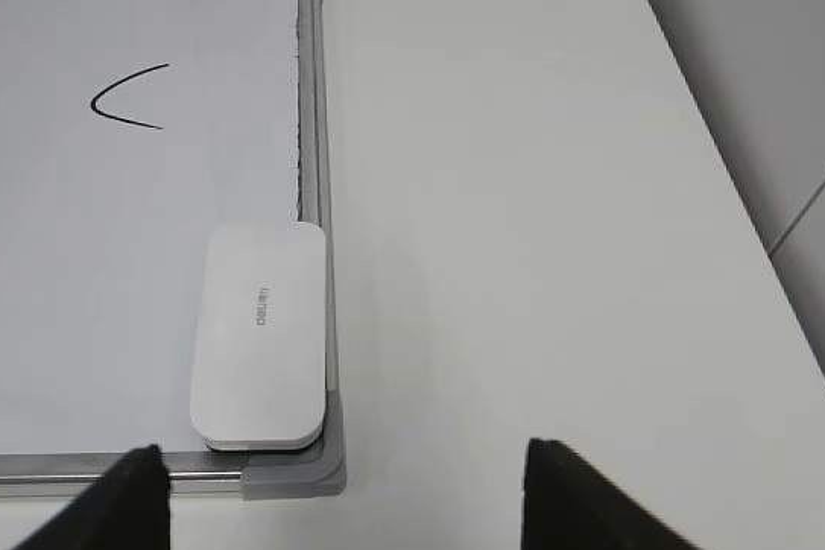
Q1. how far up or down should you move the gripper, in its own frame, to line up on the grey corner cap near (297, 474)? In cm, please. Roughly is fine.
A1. Move 12 centimetres down.

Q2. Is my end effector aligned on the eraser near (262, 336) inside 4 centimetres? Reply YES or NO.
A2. NO

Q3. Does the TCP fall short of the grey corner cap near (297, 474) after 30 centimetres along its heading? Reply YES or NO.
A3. NO

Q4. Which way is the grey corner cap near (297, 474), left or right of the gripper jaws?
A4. From what I can see, left.

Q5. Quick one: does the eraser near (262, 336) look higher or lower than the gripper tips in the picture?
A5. The eraser near (262, 336) is higher in the picture.

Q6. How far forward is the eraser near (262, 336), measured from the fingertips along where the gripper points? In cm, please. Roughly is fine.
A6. Approximately 22 centimetres.

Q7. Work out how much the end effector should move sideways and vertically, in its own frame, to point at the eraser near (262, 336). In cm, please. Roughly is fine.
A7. The gripper should go 3 centimetres left and 7 centimetres down.

